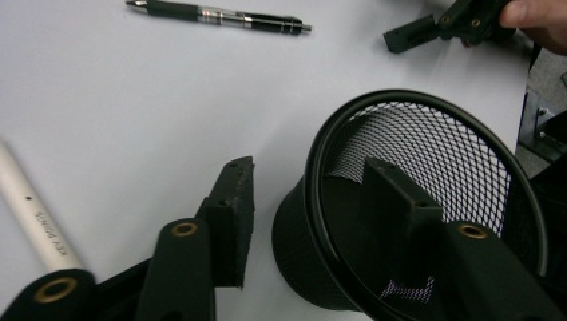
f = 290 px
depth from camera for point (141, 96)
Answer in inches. 8.0
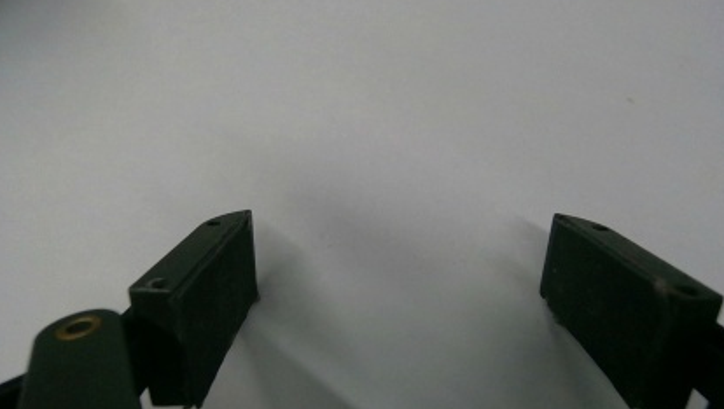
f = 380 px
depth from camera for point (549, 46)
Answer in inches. 6.0
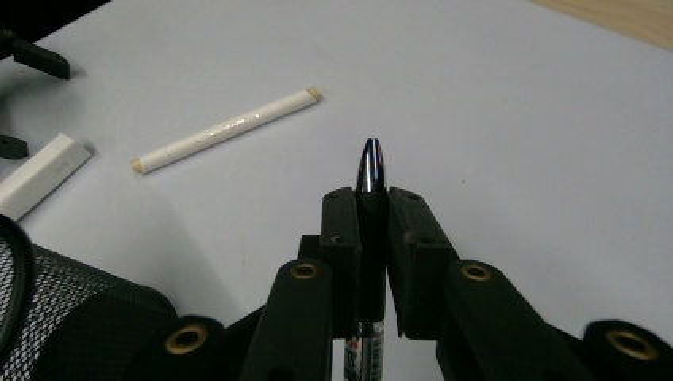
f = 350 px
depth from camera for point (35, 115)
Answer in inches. 12.3
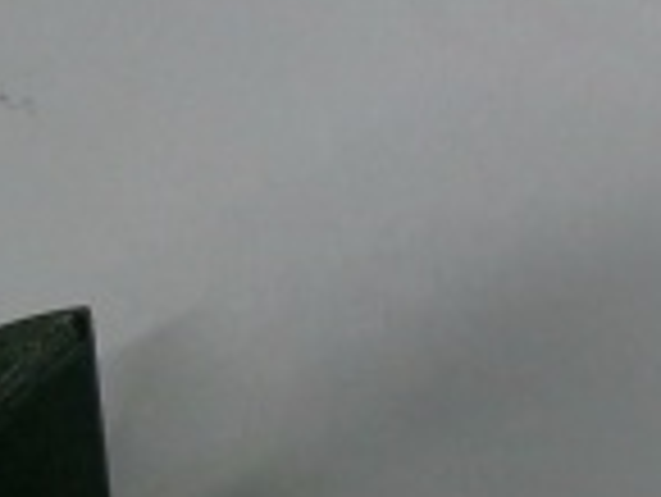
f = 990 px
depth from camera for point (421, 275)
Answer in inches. 4.9
